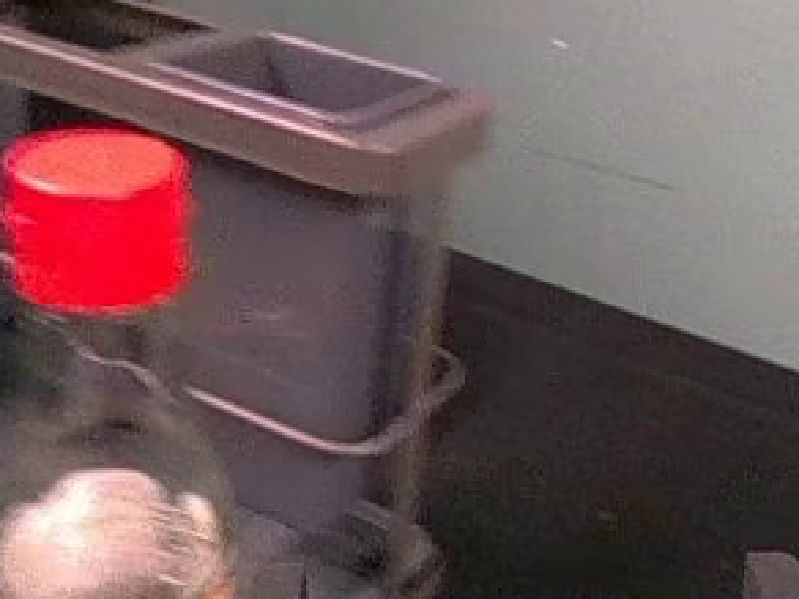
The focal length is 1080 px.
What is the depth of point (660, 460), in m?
0.422
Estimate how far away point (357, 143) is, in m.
0.235
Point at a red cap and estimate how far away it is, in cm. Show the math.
Position in the image: (91, 195)
Edges: (1, 218), (187, 218)
Size in pixels = 187 - 1 = 186 px
Actual size ≈ 3.1 cm
Depth = focal length * actual size / size in pixels = 1080 * 3.1 / 186 = 18.0 cm
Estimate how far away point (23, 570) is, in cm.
19.8
